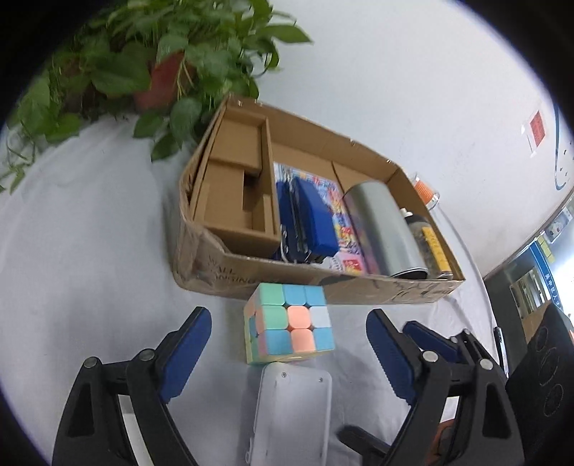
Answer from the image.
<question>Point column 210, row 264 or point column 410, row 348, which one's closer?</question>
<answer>point column 410, row 348</answer>
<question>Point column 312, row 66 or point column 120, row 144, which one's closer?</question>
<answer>point column 120, row 144</answer>
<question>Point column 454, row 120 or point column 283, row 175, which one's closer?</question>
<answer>point column 283, row 175</answer>
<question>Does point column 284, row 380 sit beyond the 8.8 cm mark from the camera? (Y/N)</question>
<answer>Y</answer>
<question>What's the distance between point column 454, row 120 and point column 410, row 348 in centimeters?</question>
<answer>82.3 cm</answer>
